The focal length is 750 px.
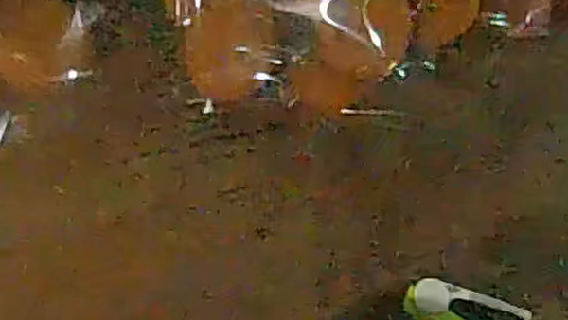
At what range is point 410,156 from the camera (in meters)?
0.592

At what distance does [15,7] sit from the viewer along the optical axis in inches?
24.48

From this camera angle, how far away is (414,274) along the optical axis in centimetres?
54.9

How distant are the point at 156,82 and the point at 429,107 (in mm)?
224

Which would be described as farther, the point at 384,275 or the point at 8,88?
the point at 8,88

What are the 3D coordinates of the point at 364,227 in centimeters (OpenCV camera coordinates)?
(6.3, 5.3, 57.4)

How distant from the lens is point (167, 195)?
0.584m

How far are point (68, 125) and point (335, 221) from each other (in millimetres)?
229

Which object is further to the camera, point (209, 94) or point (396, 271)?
point (209, 94)

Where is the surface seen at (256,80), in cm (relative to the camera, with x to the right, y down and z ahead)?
(-2.3, -6.5, 61.2)

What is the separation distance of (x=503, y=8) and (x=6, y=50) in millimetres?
415

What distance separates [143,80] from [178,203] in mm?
112

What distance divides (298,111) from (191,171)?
0.328 ft

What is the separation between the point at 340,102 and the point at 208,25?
0.411ft

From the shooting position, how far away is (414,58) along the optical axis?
1.999ft

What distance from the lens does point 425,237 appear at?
56.4cm

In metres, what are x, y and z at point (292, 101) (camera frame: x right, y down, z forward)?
(0.008, -0.047, 0.609)

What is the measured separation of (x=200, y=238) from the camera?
564mm

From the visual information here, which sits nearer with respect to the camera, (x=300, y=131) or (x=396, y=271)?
(x=396, y=271)

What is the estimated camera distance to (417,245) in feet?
1.844

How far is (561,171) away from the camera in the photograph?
1.897 ft
